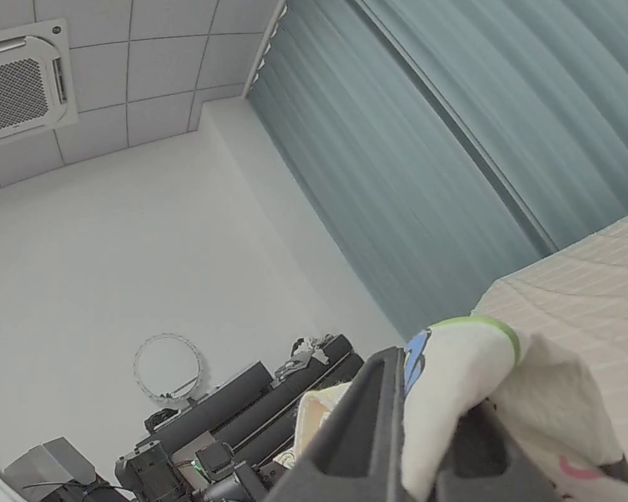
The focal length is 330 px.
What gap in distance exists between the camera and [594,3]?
0.757 metres

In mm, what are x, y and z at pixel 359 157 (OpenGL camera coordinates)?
(309, 654, -2230)

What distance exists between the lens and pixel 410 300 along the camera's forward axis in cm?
243.7

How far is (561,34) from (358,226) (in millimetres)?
1903

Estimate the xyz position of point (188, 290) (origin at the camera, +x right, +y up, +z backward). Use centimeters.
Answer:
(-101.6, -33.4, -270.5)

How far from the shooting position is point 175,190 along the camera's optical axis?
9.697 ft

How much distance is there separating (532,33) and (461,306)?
5.629ft

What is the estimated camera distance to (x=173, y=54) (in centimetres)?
221.2

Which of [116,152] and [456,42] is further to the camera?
[116,152]

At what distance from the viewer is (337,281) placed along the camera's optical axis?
9.153ft

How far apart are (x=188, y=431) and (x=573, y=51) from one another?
2942 millimetres

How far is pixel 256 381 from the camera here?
2.287m

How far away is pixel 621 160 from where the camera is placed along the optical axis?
97.4 cm

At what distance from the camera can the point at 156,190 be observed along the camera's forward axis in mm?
2893

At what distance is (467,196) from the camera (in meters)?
1.687

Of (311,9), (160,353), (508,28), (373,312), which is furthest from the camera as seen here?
(373,312)

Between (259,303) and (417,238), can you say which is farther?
(259,303)

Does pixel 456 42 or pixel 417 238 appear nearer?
pixel 456 42

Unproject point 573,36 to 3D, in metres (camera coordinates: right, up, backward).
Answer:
(1.074, 0.891, -0.896)

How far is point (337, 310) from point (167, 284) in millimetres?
1372

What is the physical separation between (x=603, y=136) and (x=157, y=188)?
3282mm

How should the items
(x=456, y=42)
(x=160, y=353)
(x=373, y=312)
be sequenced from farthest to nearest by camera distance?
1. (x=373, y=312)
2. (x=160, y=353)
3. (x=456, y=42)

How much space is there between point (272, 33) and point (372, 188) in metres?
1.624
